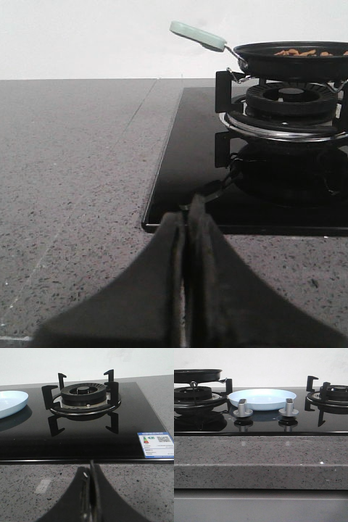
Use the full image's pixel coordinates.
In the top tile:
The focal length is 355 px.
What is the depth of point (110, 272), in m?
0.217
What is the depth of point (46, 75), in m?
0.728
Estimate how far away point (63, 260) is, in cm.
22.8
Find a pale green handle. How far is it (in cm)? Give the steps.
Location: (198, 35)
Opposite edges: (169, 26), (226, 47)
Size in the image = sqrt((226 - 169)^2 + (47 - 26)^2) = 61 px
Actual size ≈ 6.5 cm
Depth = focal length * actual size / size in the image = 355 * 6.5 / 61 = 37.8 cm
